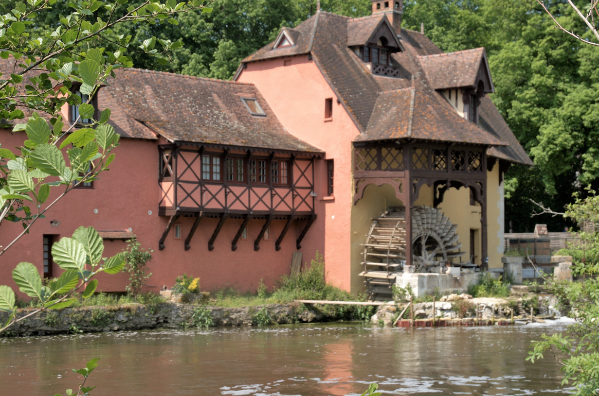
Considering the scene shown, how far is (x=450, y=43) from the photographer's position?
41109 millimetres

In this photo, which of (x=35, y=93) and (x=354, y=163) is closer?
(x=35, y=93)

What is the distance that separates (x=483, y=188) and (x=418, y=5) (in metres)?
18.0

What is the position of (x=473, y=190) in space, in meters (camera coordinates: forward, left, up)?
(28.39, -5.98, 0.24)

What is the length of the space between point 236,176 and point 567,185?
1970 centimetres

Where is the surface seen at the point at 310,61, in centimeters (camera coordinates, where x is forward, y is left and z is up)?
(2719, -37, 451)

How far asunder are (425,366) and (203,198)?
10231mm

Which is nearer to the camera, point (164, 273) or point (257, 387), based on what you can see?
point (257, 387)

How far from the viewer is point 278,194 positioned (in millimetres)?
25959

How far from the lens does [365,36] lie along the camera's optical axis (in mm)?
28573

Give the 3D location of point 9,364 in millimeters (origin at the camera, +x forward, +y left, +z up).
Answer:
(15576, 5641, -3232)

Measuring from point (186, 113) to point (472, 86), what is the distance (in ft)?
33.8

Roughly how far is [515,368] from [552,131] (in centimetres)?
2132

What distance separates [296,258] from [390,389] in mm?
13630

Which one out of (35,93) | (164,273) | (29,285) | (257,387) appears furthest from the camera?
(164,273)

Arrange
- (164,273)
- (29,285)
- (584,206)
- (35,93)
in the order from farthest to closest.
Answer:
(164,273)
(584,206)
(35,93)
(29,285)

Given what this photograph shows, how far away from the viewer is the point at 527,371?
51.0 ft

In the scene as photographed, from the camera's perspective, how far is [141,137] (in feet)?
75.4

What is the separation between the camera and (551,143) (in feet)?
116

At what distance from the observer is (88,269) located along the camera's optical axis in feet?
7.23

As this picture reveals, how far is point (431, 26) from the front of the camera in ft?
141

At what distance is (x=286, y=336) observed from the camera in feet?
68.7

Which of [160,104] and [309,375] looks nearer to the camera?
[309,375]
